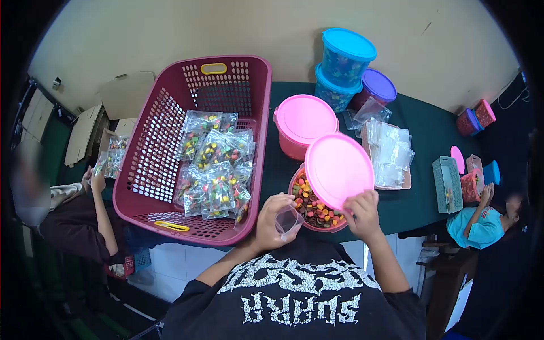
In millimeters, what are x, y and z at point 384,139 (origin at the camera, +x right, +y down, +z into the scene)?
(477, -146, 638)

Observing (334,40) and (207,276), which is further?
(334,40)

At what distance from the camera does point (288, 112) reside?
1.889 ft

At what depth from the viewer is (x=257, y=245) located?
34.8 centimetres

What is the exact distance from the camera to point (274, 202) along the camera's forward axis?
1.065ft

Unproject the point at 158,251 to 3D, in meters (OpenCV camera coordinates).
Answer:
(-1.202, 0.817, 1.365)

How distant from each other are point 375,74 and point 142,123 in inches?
40.32

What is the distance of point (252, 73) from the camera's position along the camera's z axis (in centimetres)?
54.1

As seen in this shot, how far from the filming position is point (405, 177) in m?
0.658

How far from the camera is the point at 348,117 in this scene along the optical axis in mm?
783

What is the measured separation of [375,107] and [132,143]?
0.996 meters

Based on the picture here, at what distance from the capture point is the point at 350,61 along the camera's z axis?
485mm

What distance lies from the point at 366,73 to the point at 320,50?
252 millimetres

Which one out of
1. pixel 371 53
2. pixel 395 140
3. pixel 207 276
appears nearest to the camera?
pixel 207 276

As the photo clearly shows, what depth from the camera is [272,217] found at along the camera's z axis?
0.319 m

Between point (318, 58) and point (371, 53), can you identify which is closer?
point (371, 53)

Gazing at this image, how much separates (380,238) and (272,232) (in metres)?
0.254

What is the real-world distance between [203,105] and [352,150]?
0.639m

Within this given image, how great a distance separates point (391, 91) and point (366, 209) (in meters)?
0.686

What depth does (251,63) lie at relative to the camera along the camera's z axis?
495mm

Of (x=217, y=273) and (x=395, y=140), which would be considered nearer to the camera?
(x=217, y=273)

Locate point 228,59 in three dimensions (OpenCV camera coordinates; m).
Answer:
(-0.158, -0.387, 0.488)

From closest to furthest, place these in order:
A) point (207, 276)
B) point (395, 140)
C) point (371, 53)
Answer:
point (207, 276)
point (371, 53)
point (395, 140)
